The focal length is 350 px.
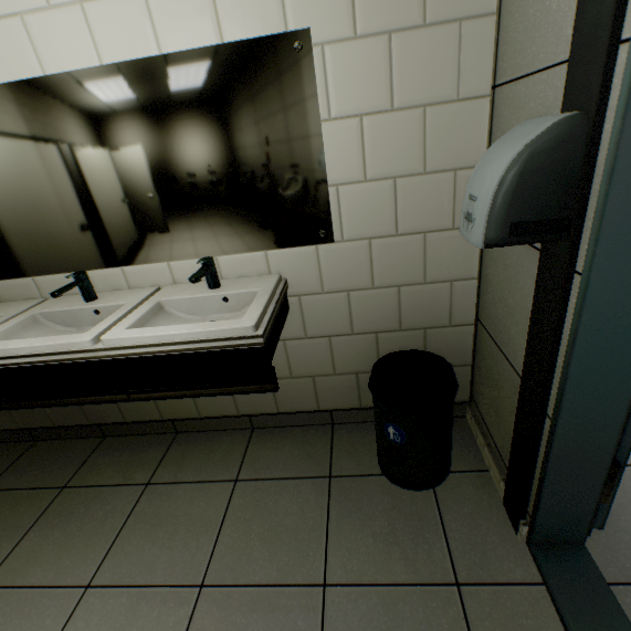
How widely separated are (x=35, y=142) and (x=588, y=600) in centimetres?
279

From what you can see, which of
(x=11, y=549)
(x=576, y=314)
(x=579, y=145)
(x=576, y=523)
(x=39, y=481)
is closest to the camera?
(x=579, y=145)

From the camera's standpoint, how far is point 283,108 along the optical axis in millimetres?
1456

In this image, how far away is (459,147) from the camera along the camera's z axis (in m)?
1.46

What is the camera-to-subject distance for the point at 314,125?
147 cm

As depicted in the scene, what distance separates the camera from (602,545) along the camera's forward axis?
132cm

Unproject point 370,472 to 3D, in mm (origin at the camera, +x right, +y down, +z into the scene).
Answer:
(285, 805, 1783)

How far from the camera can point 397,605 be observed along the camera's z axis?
4.11 ft

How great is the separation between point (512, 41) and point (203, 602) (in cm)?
230

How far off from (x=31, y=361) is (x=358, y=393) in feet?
5.00

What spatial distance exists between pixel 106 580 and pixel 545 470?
70.6 inches

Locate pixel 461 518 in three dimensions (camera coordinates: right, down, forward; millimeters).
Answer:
(636, 885, 1499)

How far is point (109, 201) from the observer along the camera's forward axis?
5.51 feet

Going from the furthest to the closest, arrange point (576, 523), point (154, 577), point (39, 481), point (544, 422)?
point (39, 481) > point (154, 577) > point (576, 523) > point (544, 422)

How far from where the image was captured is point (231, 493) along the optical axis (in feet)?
5.88

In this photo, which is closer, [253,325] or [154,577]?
[253,325]

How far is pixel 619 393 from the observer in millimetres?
1012

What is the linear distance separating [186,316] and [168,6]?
3.91 ft

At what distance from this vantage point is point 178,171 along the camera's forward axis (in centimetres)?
160

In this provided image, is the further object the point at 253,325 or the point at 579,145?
the point at 253,325

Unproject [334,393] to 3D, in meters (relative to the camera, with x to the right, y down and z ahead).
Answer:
(0.11, 0.46, 2.06)

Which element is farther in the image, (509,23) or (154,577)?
(154,577)

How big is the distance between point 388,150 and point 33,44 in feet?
4.77
